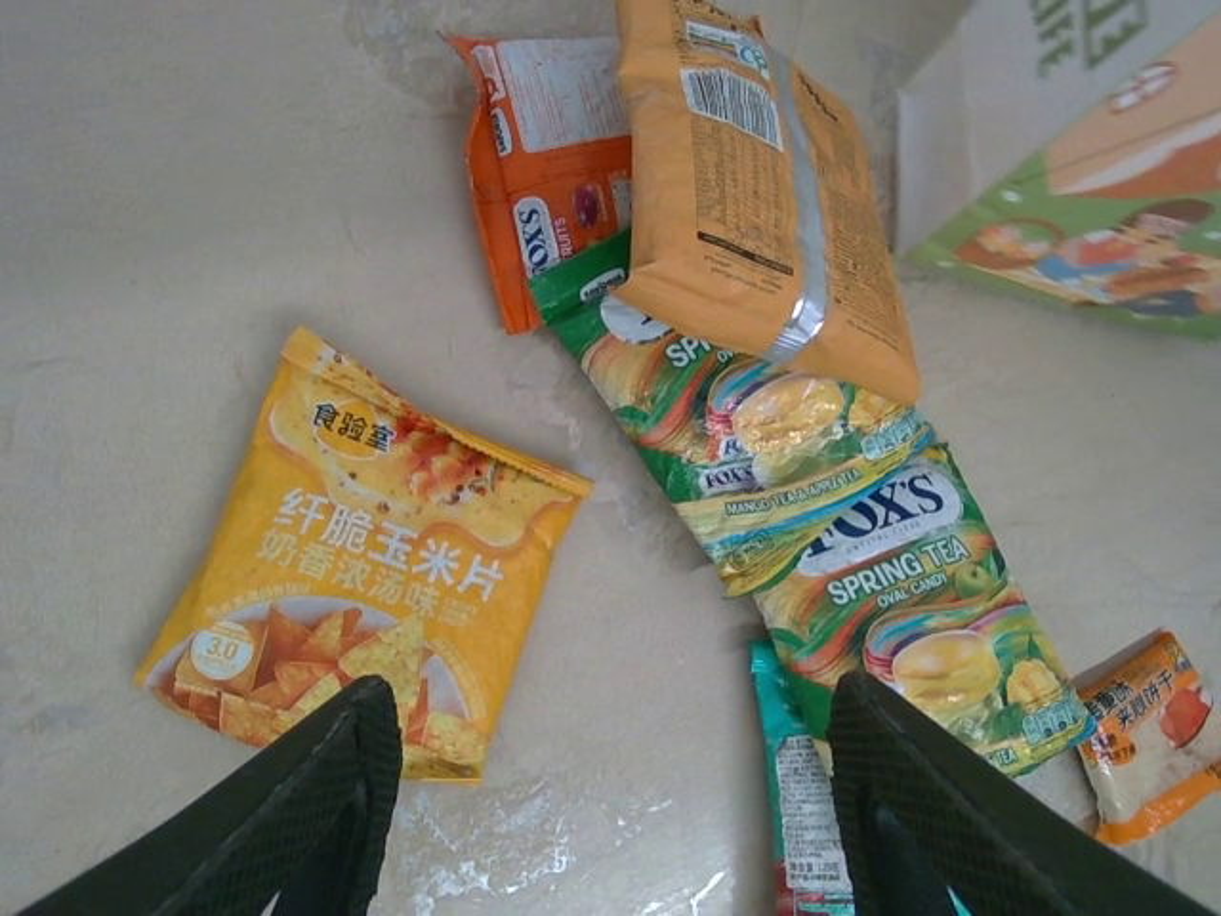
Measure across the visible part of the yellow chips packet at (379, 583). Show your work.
Actual size ≈ 12.7 cm
Edges: (223, 513), (524, 648)
Size in the image = √((524 − 223)² + (648 − 513)²) = 330 px
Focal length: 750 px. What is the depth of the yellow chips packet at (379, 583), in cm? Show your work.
Distance = focal length × actual size / size in the image = 750 × 12.7 / 330 = 28.9 cm
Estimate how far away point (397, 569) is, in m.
0.290
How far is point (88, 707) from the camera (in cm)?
27.2
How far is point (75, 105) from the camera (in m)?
0.304
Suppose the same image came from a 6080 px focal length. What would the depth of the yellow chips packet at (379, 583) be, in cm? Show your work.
Distance = focal length × actual size / size in the image = 6080 × 12.7 / 330 = 234.0 cm
